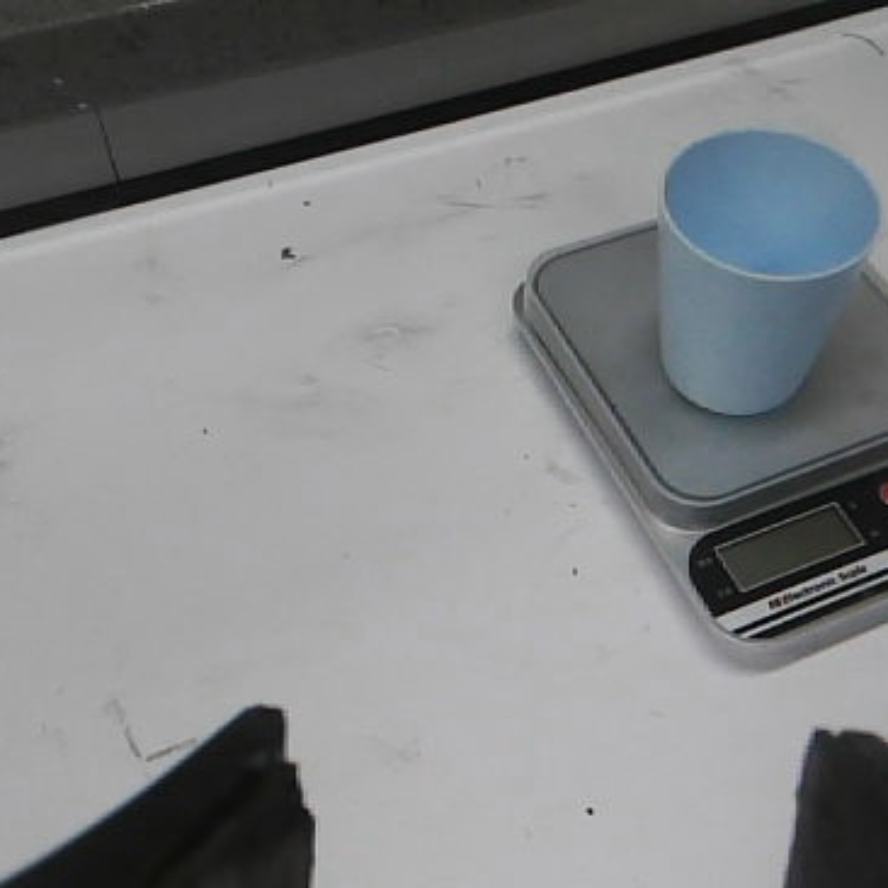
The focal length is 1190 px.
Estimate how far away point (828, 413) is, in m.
0.460
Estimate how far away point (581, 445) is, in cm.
49.2
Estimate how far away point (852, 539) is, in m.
0.444
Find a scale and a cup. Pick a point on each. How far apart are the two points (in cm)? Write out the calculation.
Scale: at (811, 520), depth ≈ 44.7 cm
Cup: at (770, 217), depth ≈ 44.3 cm
Difference in the image plane ≈ 11.4 cm
Depth difference = 44.7 − 44.3 = 0.4 cm
Distance = √(difference in the image plane² + depth difference²) = √(11.4² + 0.4²) = 11.4 cm
